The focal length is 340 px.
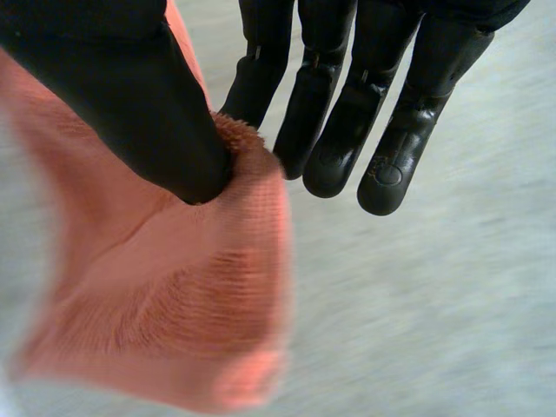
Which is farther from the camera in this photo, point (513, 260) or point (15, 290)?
point (513, 260)

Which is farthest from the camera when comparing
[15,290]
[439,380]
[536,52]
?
[536,52]

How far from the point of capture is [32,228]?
50.6 centimetres

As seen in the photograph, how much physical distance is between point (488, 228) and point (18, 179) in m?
0.814

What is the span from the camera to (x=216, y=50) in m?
0.602

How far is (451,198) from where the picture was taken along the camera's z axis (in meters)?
0.647

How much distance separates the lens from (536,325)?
0.642 meters

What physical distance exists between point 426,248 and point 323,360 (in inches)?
10.77

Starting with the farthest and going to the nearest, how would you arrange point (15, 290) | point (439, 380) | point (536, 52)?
point (536, 52) → point (439, 380) → point (15, 290)

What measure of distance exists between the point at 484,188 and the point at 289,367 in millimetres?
498

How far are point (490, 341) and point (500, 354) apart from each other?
30mm

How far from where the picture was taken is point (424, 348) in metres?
0.595

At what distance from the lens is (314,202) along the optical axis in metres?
0.596

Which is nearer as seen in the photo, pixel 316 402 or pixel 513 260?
pixel 316 402

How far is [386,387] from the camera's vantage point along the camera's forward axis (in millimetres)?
573

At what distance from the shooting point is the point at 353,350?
57.2 centimetres

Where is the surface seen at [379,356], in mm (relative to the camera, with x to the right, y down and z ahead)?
(177, 257, 579)

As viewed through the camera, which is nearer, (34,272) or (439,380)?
(34,272)

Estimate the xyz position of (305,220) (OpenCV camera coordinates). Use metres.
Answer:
(0.052, 0.025, 0.588)

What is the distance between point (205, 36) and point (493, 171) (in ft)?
1.985

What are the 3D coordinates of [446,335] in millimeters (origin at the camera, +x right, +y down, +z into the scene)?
(307, 232, 607)

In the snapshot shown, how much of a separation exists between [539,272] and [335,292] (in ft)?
1.374

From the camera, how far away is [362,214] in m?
0.612
